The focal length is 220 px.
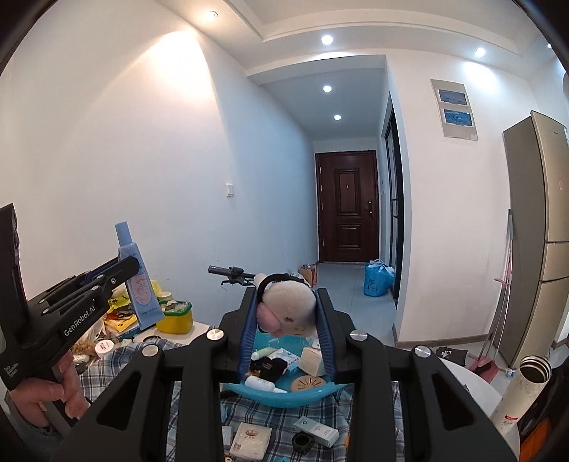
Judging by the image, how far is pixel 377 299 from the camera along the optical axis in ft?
8.01

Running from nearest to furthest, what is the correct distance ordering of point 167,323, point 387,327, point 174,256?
1. point 167,323
2. point 174,256
3. point 387,327

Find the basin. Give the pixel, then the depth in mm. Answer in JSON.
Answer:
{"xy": [277, 397], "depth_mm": 280}

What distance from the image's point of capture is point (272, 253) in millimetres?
2224

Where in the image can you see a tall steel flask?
(523, 394)

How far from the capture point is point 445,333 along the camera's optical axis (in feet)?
4.22

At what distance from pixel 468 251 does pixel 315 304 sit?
169.9cm

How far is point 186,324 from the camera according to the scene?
631 millimetres

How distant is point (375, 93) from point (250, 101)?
4.642 feet

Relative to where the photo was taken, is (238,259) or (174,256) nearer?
(174,256)

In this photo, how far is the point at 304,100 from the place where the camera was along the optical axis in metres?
2.29

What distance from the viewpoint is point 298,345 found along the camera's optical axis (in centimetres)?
55.3

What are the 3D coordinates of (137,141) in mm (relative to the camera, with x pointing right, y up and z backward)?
(-664, 439, -763)

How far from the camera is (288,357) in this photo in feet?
1.60

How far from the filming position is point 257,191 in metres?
1.89

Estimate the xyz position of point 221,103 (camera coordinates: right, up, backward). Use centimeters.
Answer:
(-44.6, 96.2, -130.9)

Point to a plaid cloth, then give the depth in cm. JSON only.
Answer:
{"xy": [240, 410], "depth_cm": 32.5}

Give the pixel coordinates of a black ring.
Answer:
(302,443)

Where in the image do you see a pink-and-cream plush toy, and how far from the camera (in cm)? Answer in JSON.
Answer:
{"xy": [288, 305], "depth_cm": 9.9}

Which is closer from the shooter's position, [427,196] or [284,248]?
[427,196]

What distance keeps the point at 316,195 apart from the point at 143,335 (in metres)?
3.90

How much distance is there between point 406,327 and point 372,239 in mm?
2691
